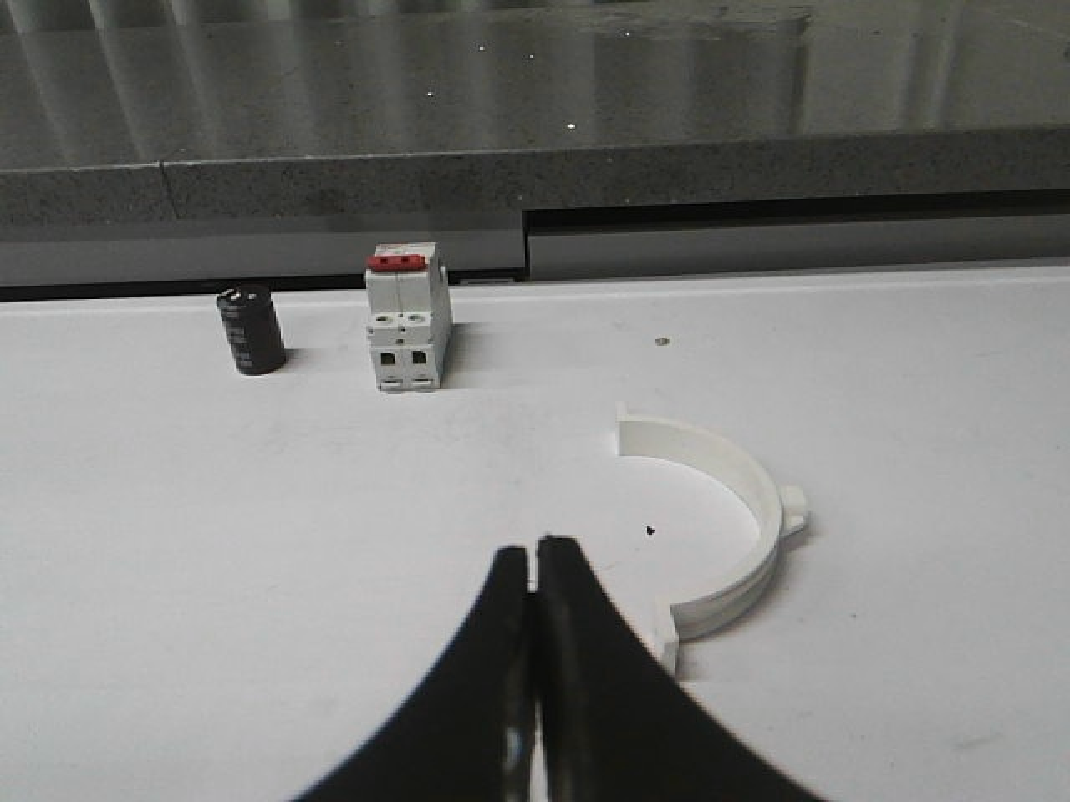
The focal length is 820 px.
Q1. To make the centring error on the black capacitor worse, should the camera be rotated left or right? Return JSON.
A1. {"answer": "right"}

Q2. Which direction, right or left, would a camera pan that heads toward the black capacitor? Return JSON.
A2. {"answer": "left"}

